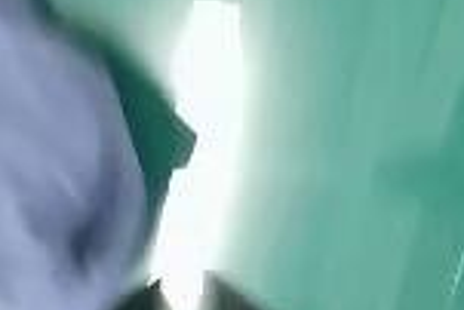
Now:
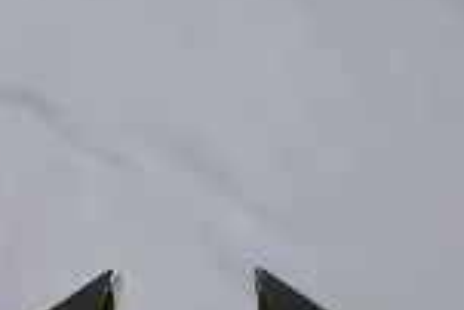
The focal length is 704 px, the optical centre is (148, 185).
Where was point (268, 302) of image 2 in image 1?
on the gripper
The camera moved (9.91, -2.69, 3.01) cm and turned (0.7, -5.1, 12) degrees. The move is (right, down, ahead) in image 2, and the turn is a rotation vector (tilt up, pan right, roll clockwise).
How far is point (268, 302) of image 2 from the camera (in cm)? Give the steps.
In image 1: it moves with the camera, so can't triangulate
Depth ≈ 14.5 cm
